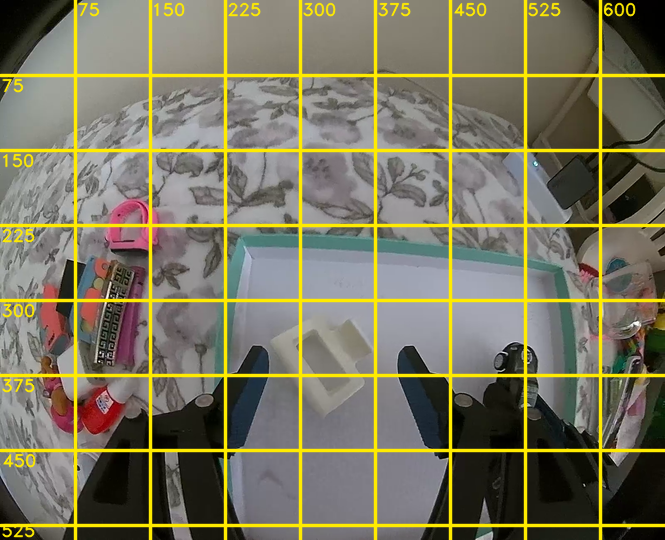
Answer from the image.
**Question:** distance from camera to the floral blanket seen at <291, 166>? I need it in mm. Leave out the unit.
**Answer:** 216

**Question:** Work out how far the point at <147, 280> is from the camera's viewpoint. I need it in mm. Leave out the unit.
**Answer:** 174

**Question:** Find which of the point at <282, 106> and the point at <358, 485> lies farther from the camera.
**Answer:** point at <282, 106>

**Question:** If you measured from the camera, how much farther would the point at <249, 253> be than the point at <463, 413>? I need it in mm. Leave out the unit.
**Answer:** 107

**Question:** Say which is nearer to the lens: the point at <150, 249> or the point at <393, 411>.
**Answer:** point at <393, 411>

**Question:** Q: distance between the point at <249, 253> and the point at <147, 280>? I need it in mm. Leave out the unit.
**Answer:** 97

